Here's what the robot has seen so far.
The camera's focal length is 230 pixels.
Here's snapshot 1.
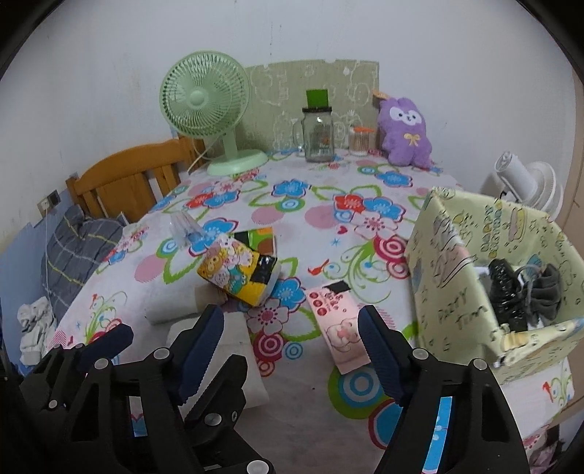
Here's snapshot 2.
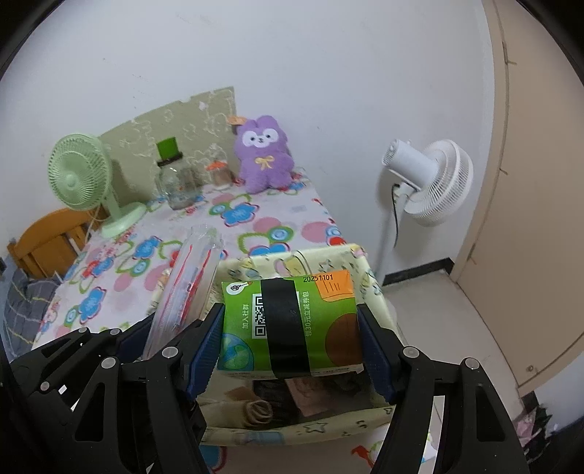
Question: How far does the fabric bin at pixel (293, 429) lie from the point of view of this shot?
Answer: About 0.094m.

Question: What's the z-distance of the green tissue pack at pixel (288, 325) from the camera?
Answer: About 0.101m.

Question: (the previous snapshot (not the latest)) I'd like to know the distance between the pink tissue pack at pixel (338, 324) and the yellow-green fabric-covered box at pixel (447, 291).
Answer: About 0.094m.

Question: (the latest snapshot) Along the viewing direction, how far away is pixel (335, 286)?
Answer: About 0.111m.

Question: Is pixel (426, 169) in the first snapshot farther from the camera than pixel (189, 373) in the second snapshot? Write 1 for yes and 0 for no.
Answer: 1

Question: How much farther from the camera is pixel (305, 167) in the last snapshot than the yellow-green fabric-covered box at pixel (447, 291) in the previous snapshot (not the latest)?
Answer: 0.552m.

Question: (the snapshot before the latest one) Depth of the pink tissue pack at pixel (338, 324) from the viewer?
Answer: About 0.180m.

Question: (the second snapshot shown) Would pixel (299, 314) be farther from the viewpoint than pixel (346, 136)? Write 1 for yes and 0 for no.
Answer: 0

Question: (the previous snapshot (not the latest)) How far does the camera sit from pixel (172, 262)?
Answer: About 0.283m.

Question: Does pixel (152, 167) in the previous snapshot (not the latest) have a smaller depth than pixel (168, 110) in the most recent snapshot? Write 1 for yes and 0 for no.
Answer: 0

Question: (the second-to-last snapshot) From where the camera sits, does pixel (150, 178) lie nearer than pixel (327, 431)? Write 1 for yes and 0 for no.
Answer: 0

